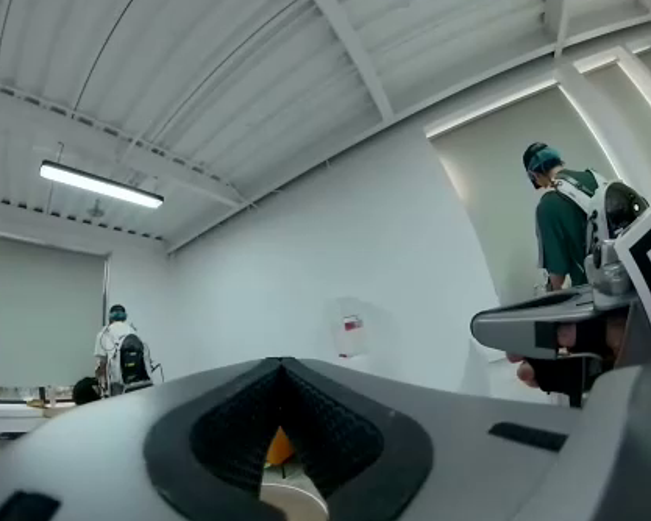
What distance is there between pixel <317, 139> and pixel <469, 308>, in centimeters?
~203 cm.

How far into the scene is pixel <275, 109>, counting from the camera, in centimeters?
~175 cm.

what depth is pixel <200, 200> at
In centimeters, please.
~269 cm.

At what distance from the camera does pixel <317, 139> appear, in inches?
~88 in.

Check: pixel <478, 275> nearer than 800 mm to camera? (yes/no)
No.

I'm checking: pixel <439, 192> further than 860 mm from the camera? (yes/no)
Yes.

